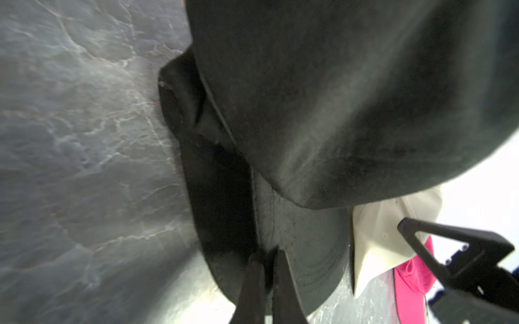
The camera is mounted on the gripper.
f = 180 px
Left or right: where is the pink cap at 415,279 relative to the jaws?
right
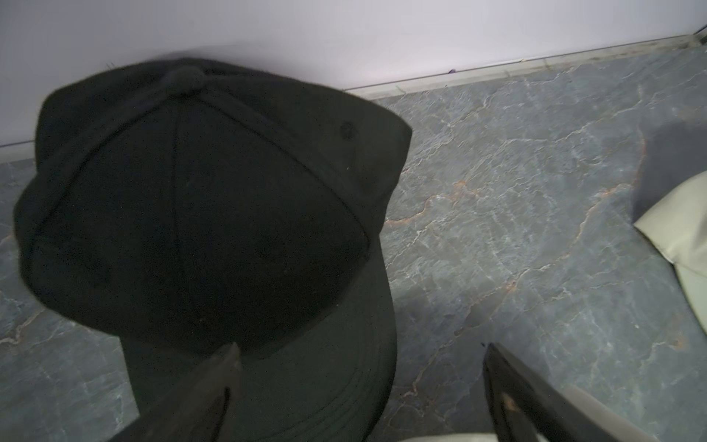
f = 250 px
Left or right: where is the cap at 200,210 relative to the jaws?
left
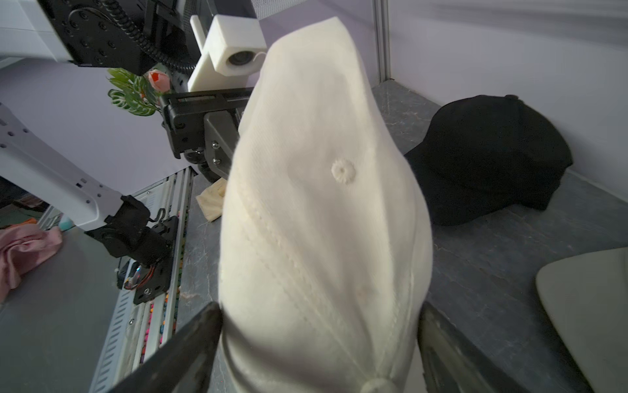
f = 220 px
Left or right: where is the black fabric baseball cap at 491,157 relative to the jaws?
right
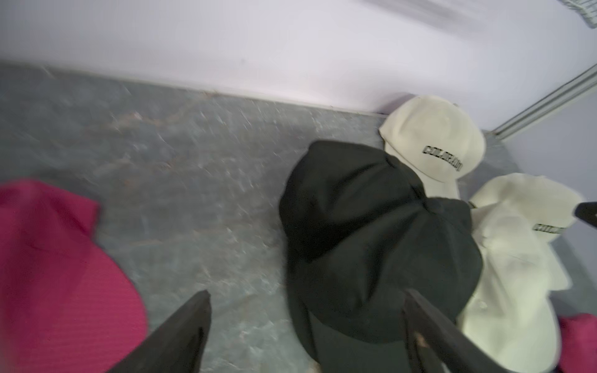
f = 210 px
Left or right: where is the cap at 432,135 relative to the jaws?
right
